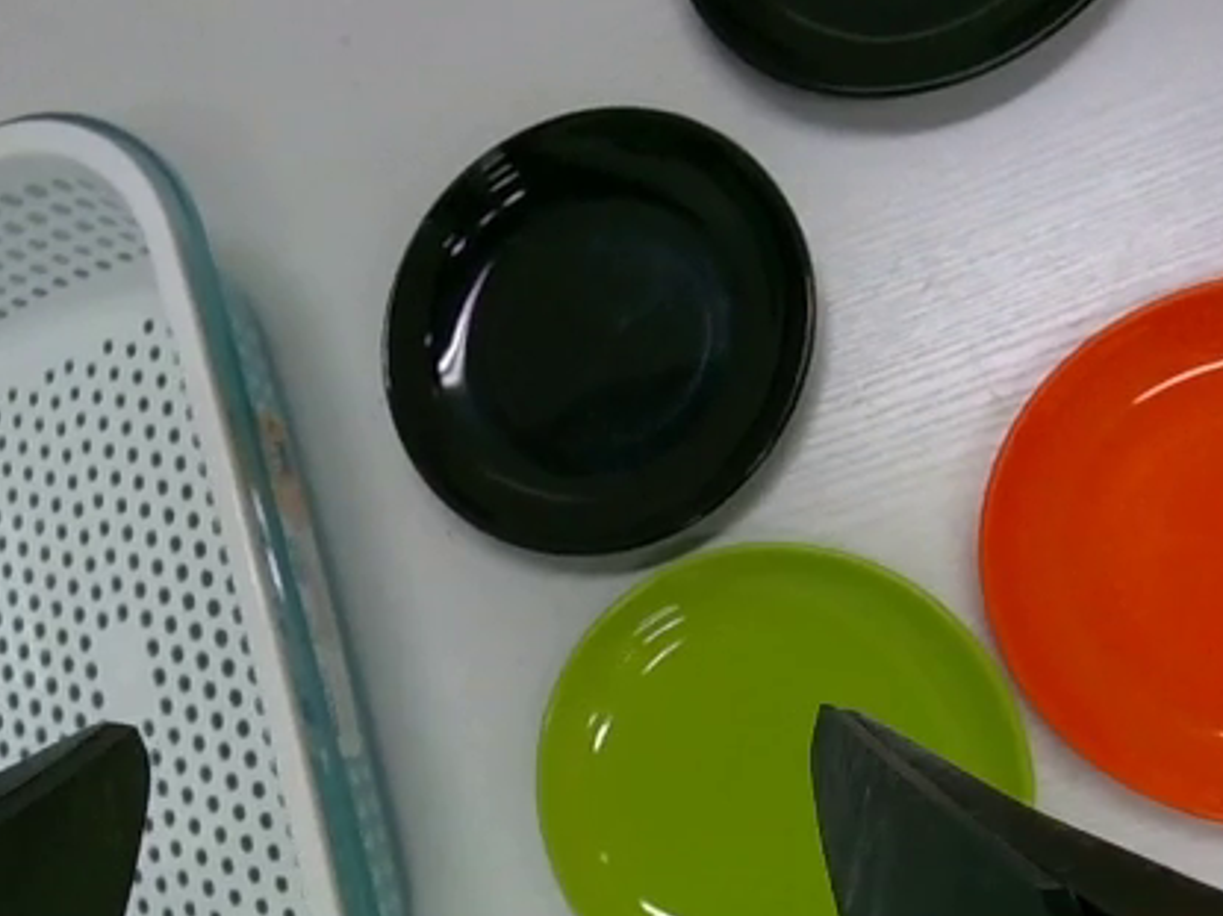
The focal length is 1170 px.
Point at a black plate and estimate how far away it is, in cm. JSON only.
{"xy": [602, 310], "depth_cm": 39.7}
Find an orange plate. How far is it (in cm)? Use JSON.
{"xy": [1215, 540], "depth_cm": 32.2}
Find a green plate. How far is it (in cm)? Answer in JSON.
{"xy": [694, 693], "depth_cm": 37.6}
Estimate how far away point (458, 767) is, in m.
0.411
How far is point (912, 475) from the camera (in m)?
0.360
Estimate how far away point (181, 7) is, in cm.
47.7
